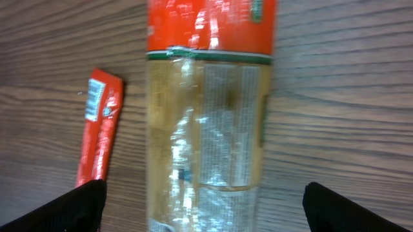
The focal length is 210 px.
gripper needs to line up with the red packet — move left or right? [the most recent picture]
left
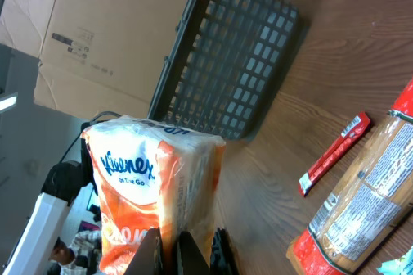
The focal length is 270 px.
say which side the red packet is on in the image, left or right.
right
